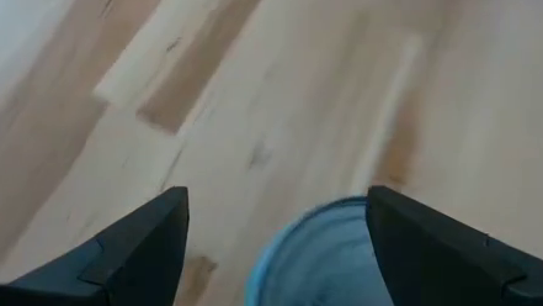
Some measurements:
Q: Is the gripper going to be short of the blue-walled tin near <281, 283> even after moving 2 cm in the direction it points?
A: Yes.
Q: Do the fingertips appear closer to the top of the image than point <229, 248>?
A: Yes.
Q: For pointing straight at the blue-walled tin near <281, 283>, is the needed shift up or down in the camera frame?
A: down
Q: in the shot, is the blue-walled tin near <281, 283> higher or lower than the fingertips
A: Lower.
